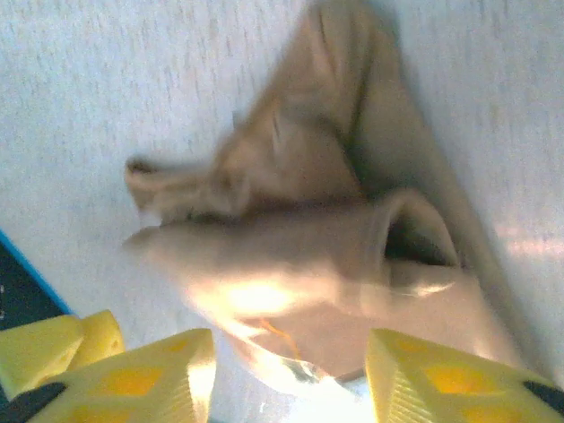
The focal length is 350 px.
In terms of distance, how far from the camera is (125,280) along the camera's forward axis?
1.309 feet

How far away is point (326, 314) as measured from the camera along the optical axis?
170 mm

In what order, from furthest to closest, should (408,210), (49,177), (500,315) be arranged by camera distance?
(49,177), (500,315), (408,210)

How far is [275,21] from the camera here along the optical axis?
0.494 ft

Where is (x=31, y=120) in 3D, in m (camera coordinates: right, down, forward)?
(-0.218, -0.079, 0.305)

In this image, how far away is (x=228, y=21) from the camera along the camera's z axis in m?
0.16

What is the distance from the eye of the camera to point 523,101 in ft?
0.40

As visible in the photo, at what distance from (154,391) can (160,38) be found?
182mm

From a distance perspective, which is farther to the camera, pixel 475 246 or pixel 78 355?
pixel 78 355

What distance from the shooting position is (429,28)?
0.408 feet

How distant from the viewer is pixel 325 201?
0.17 meters

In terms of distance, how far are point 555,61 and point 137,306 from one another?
442 millimetres

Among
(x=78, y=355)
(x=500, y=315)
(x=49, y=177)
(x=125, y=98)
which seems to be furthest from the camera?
(x=49, y=177)

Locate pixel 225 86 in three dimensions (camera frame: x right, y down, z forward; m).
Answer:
(-0.029, -0.065, 0.183)

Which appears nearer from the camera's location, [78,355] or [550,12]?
[550,12]

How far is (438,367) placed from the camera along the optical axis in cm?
6.9

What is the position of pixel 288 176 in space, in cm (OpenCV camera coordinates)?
(0.3, -1.8, 18.0)

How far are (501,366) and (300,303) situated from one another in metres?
0.10

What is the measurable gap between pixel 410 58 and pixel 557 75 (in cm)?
4.8

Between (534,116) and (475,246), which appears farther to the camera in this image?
(475,246)

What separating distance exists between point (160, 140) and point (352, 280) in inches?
6.29

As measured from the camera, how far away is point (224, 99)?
187 millimetres

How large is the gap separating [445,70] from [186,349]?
127 millimetres
